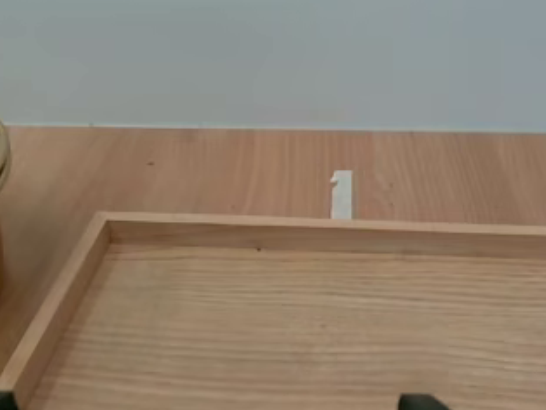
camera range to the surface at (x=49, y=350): 290 millimeters
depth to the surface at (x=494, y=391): 267 millimeters
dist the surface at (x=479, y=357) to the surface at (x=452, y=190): 151 millimeters
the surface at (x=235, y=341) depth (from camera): 297 millimeters
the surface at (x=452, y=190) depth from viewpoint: 413 millimeters
